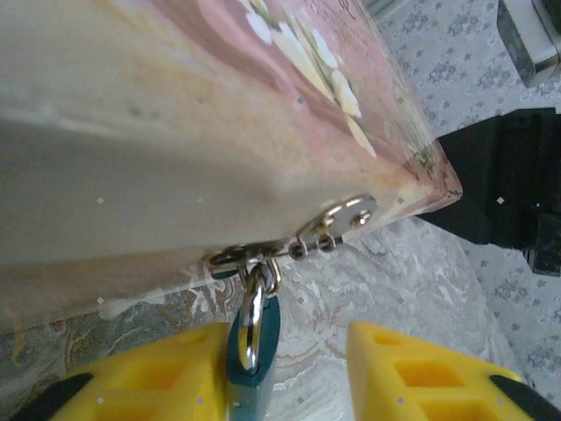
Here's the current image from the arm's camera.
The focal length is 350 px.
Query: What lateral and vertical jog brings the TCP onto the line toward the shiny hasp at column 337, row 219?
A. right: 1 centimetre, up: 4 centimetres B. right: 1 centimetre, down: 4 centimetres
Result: A.
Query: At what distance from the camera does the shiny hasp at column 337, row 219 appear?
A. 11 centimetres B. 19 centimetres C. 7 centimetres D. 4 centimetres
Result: C.
